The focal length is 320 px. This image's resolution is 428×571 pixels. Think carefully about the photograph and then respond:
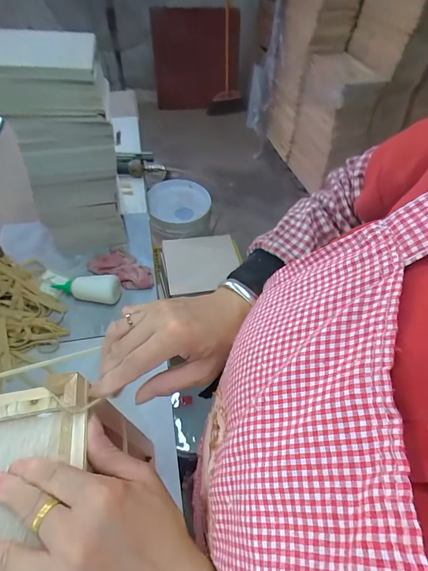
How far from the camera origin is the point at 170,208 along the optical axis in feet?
4.80

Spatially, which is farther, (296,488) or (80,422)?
(80,422)

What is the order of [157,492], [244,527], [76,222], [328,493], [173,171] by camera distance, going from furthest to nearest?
[173,171], [76,222], [157,492], [244,527], [328,493]

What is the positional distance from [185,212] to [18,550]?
136.7cm

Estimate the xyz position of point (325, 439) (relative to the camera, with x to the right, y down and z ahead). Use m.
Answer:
(0.047, 0.064, 0.134)

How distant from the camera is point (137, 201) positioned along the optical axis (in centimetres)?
101.6

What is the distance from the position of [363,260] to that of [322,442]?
3.68 inches

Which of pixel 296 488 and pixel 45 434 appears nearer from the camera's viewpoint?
pixel 296 488

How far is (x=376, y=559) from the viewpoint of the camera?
9.9 cm

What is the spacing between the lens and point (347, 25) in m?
1.65

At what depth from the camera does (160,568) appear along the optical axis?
0.650 feet

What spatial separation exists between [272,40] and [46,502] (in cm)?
252.8

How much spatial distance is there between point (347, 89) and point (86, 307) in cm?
144.0

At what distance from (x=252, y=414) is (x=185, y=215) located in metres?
1.35

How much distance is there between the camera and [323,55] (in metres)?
1.73

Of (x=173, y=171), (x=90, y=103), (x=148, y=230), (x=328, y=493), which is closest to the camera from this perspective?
(x=328, y=493)

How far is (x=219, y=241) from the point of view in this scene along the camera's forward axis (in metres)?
0.87

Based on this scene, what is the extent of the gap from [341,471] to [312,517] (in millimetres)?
21

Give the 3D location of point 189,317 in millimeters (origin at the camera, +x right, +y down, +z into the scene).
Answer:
(-20, 26, 263)

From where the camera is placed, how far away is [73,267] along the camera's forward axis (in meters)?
0.83

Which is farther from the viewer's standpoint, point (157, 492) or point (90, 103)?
point (90, 103)

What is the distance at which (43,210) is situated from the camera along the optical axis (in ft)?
2.38

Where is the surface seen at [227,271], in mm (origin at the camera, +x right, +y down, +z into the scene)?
(35, -36, 815)
